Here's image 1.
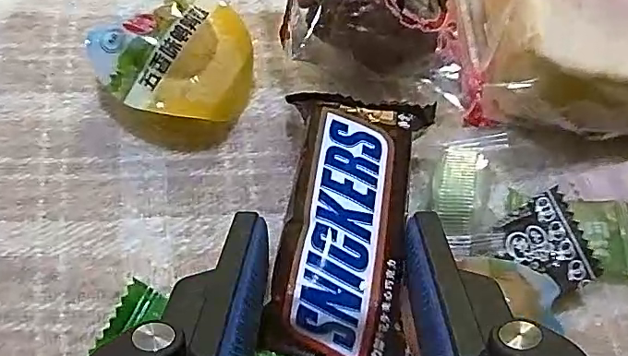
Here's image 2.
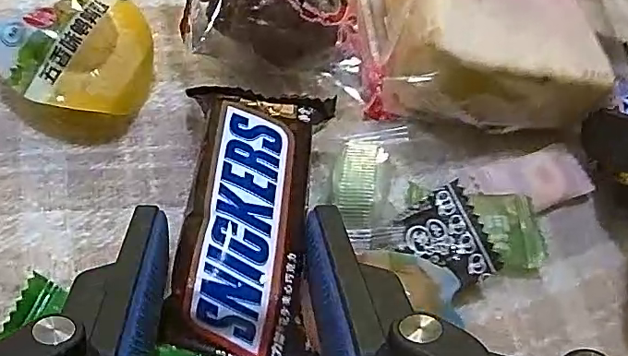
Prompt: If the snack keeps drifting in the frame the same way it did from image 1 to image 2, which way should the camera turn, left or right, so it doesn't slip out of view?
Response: Left.

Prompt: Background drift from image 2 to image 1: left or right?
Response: Right.

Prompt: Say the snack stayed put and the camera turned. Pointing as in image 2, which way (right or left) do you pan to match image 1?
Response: Left.

